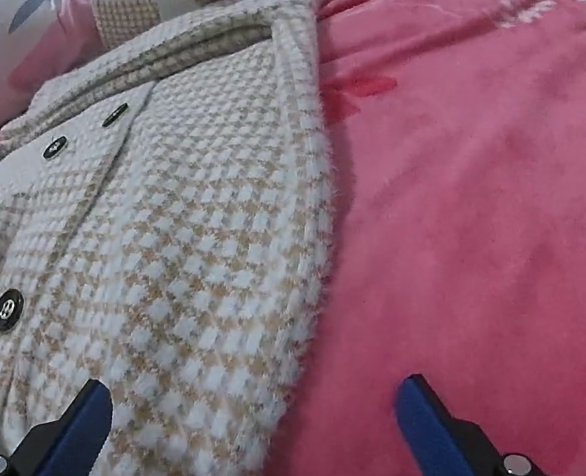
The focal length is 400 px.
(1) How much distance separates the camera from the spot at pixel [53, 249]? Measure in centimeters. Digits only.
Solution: 20.8
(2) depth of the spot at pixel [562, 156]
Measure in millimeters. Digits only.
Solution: 145
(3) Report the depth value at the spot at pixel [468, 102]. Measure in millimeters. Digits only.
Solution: 191
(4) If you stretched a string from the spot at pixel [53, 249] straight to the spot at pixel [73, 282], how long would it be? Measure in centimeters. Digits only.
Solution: 4.0
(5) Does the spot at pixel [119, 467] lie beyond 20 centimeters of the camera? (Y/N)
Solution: N
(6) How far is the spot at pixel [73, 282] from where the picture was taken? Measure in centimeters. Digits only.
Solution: 18.5
